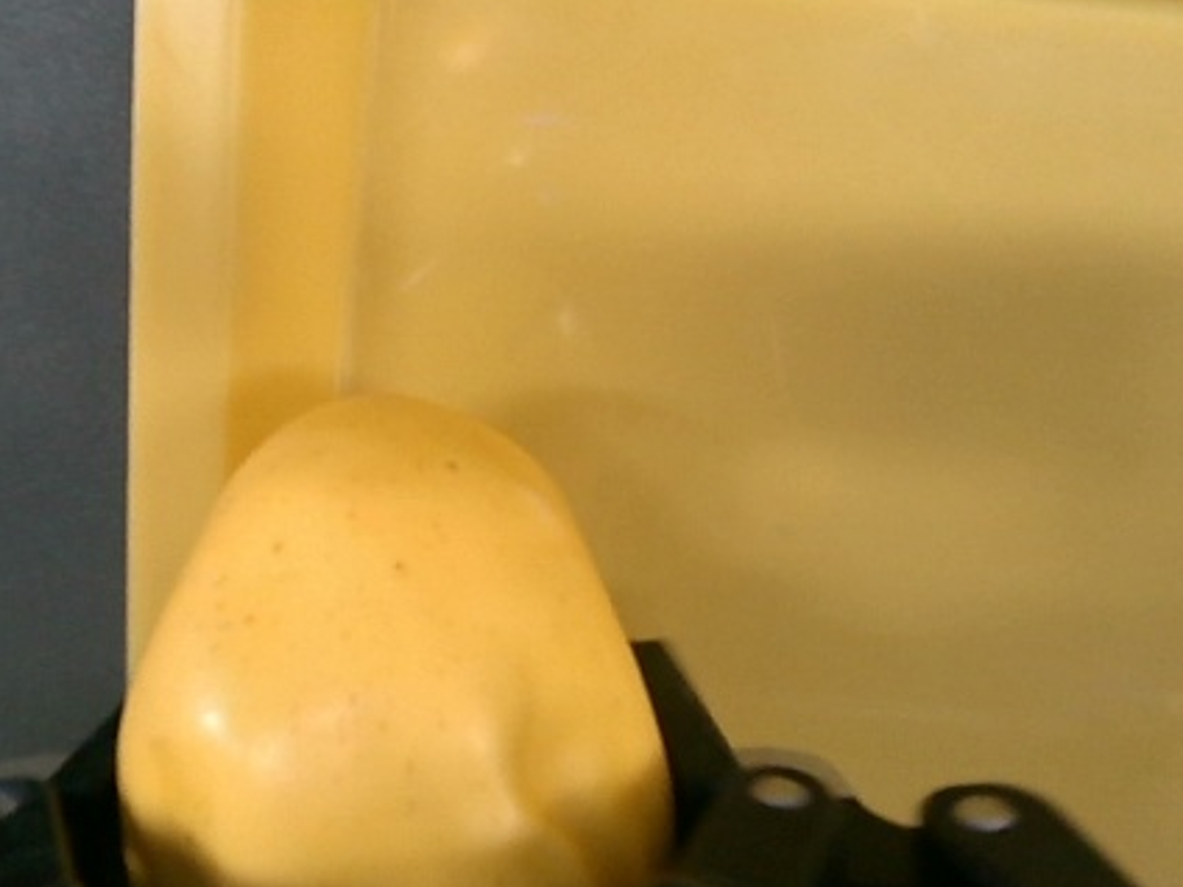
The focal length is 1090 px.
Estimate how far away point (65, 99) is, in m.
0.167
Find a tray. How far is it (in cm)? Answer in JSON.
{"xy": [835, 124], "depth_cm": 16.0}
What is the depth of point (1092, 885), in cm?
9.6
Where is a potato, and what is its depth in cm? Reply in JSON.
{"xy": [394, 760], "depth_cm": 10.6}
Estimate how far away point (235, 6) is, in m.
0.134
